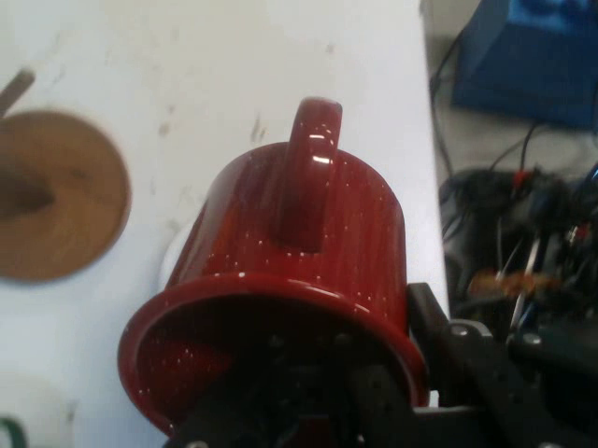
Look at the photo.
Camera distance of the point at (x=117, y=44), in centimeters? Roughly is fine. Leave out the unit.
51
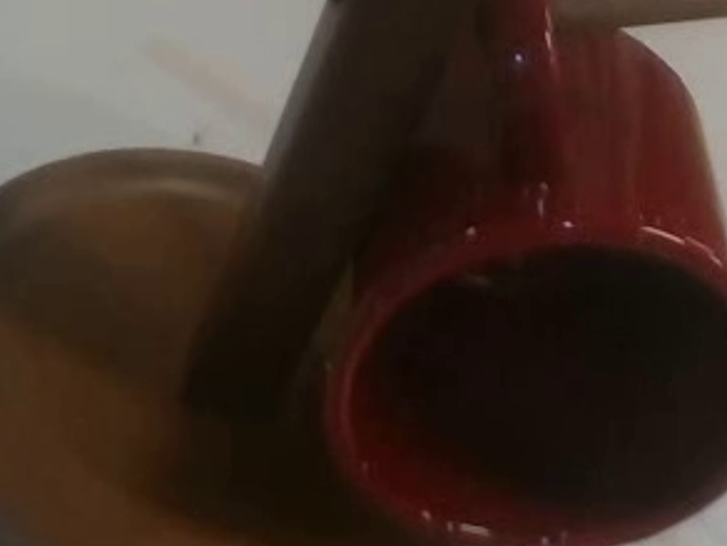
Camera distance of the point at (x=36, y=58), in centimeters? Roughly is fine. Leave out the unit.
46
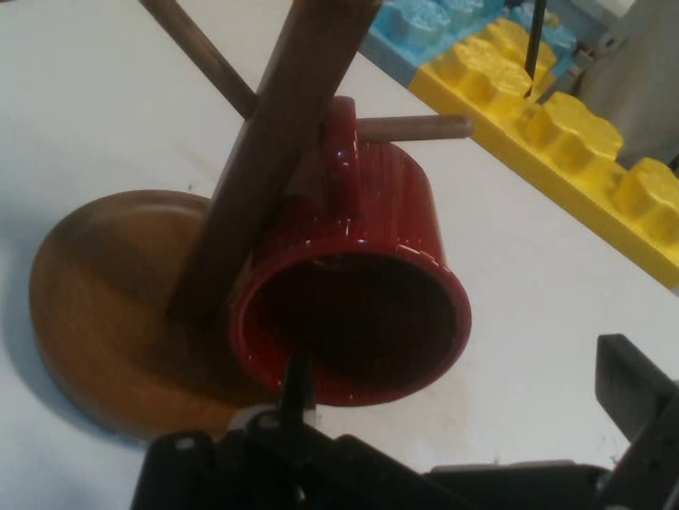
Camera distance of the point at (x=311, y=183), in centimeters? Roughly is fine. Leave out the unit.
26
